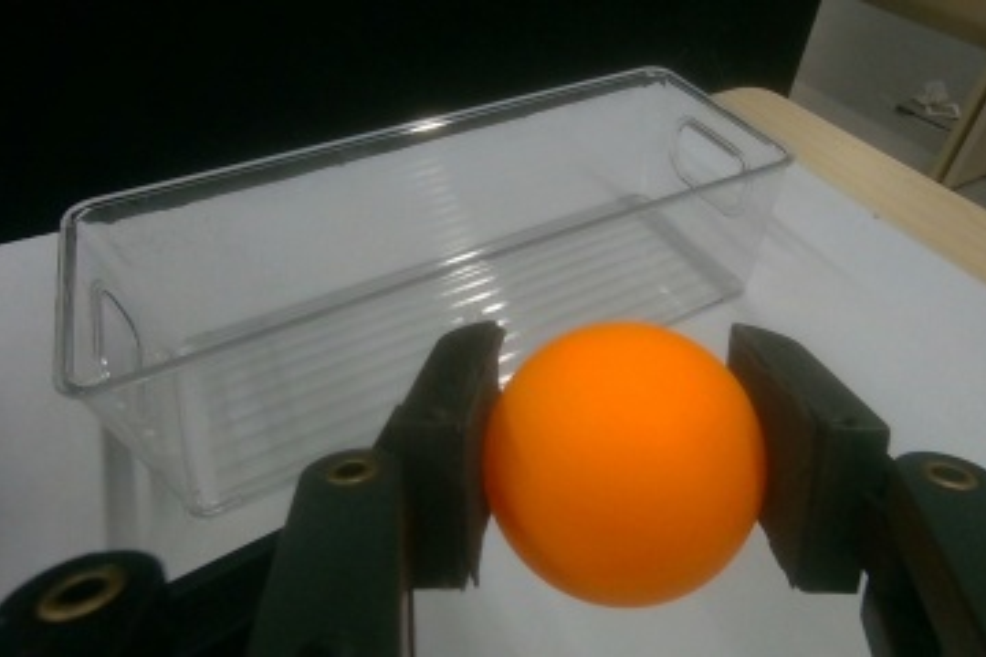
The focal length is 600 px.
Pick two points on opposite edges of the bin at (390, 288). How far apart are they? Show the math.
Physical size ≈ 24.9 cm
Opposite edges: (54, 379), (771, 209)
Apparent size = sqrt((771 - 54)^2 + (379 - 209)^2) = 737 px
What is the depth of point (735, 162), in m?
0.279
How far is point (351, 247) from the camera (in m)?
0.273
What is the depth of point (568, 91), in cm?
27.4
